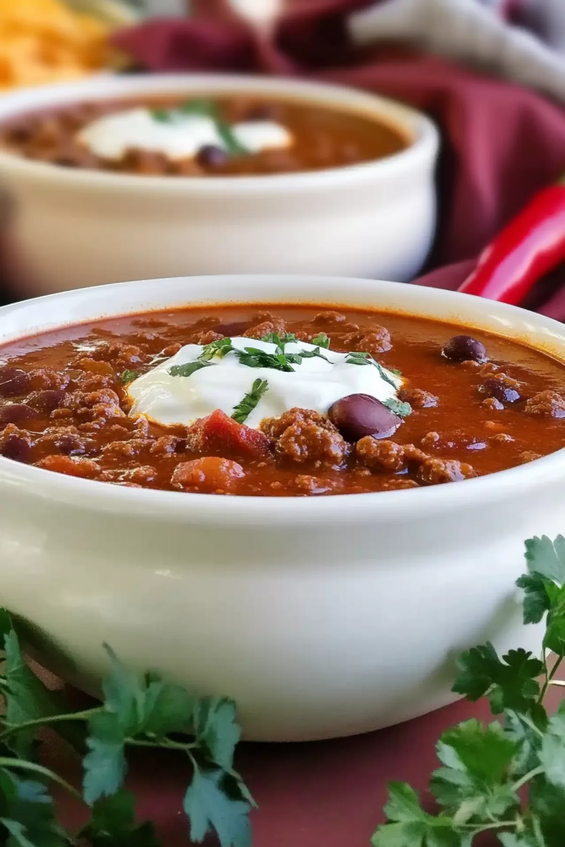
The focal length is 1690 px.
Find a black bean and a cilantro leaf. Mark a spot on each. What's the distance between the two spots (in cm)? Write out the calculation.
Black bean: pixel (362, 418), depth: about 37.4 cm
Cilantro leaf: pixel (129, 722), depth: about 31.9 cm
Difference across the image: about 7.4 cm
Depth difference = 37.4 - 31.9 = 5.5 cm
Total distance = sqrt(difference across the image^2 + depth difference^2) = sqrt(7.4^2 + 5.5^2) = 9.2 cm
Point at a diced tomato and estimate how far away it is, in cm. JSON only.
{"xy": [226, 437], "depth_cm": 36.9}
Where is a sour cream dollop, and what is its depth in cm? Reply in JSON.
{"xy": [240, 380], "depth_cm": 39.2}
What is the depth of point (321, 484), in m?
0.353
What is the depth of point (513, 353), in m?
0.433
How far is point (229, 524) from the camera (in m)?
0.320
